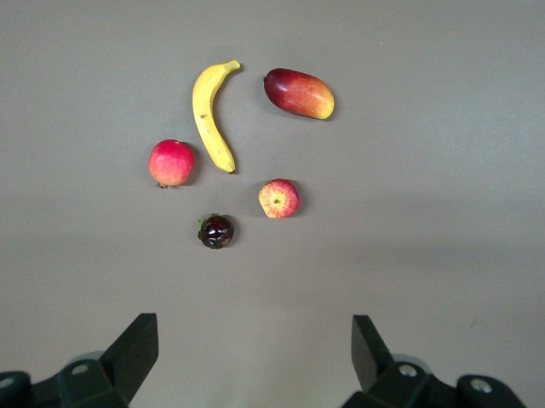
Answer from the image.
Is the spot at <437, 288> less than 40cm out from the lens? Return a boolean. false
Distance of the small dark fruit at <217, 230> from the lens, in centimetres? 57.2
Along the viewing direction, how far away is the larger pink-red round fruit at <170, 162>, in centimetres? 54.4
Tell me whether the red-and-yellow mango-like fruit at <299, 93> is closer to the camera than the spot at <44, 384>. Return a boolean. false
What's the depth to the spot at <491, 72>, in centimetres? 53.9
how far between the spot at <287, 147> and the small dark fruit at <217, 230>
Answer in centimetres. 19.2
How far back from the lens is the spot at <352, 205>, in centimetres? 59.2
depth from camera for the spot at <163, 41>
Answer in centimetres. 58.1
